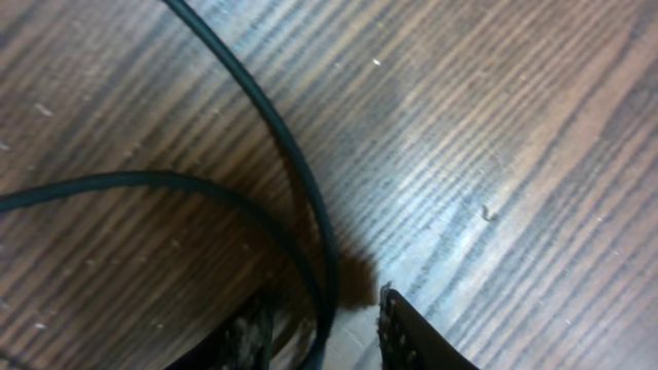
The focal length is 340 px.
In three-dimensional space, how far apart are point (51, 139) and point (282, 321) (millimetres)? No need to be exact. Reply in plain English.
Between point (51, 139) and point (282, 321), the distance is 75 mm.
what is distance between point (40, 322) and point (223, 149)
Report lengths in millimetres. No need to be exact. Reply in plain English.
A straight line from point (40, 322) to point (223, 149) would be 67 mm long.
How far does the camera sit from point (51, 139) (millimetres)? No need to be exact. Reply in plain English.
Relative to the camera, point (51, 139) sits at a depth of 78 mm.
Range to point (146, 252) (millimetres)? No need to be exact. Reply in plain English.
The distance between the lens and point (146, 252) is 87 mm.
For this image, determine the depth of point (287, 51). Report lengths in millimetres. No need to be exact. Reply in plain English.
In this image, the depth of point (287, 51) is roughly 82 mm.
What distance is point (40, 322) from the camera at (millimetres)? No need to be exact. Reply in plain English.
Measured from the camera, point (40, 322) is 87 mm away.
